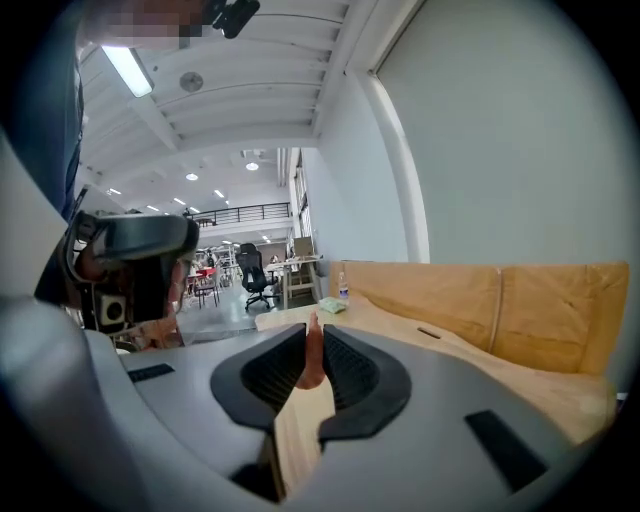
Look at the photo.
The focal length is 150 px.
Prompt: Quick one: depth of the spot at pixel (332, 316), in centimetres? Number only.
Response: 89.1

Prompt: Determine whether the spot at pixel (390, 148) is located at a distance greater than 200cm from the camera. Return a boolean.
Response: false

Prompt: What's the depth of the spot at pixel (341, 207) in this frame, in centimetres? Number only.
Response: 159.2

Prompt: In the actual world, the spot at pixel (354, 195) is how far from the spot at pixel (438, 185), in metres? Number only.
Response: 0.714

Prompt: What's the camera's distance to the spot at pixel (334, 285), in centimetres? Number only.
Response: 190.6

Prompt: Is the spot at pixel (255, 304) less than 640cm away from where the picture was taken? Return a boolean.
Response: true

